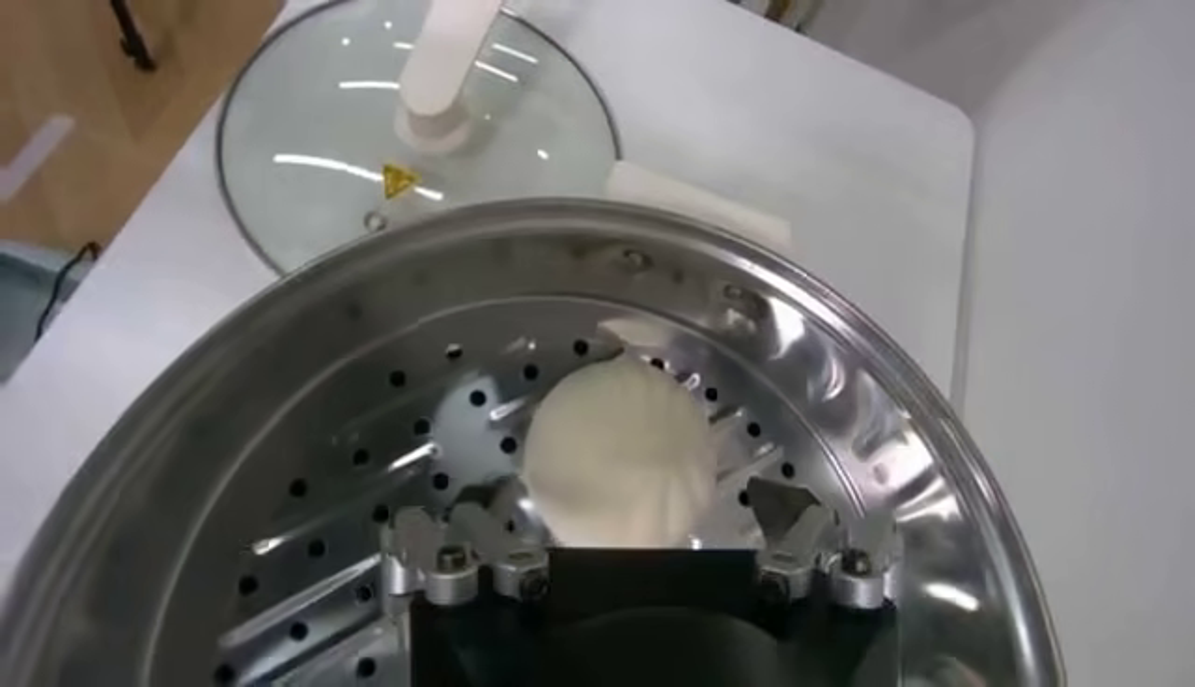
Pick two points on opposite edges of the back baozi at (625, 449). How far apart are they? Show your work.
Physical span ≈ 7.7 cm
Edge pixels: (523, 449), (716, 449)
Apparent span = 716 − 523 = 193 px
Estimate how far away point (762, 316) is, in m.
0.237
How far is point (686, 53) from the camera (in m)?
0.539
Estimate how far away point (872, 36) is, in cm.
88.7
